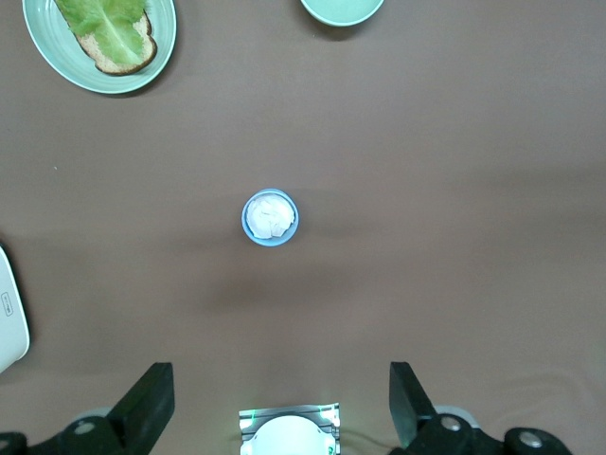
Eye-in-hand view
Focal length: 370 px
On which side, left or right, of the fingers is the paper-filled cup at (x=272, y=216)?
Left
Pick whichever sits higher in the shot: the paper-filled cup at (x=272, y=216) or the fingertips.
The paper-filled cup at (x=272, y=216)
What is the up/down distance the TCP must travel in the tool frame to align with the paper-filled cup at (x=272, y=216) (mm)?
Up 51 mm
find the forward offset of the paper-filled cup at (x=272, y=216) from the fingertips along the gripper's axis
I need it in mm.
387 mm
